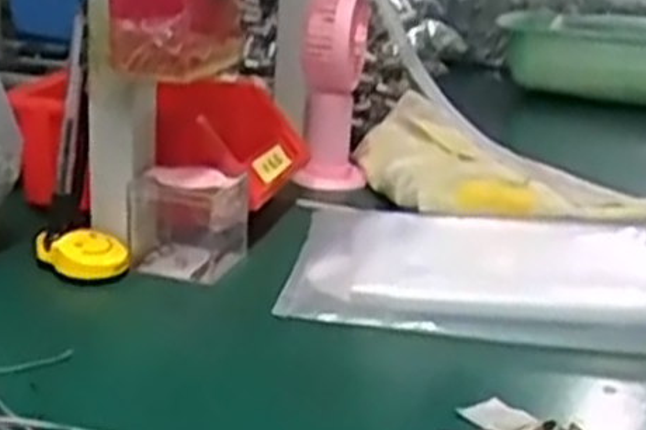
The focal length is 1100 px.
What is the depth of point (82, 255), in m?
0.65
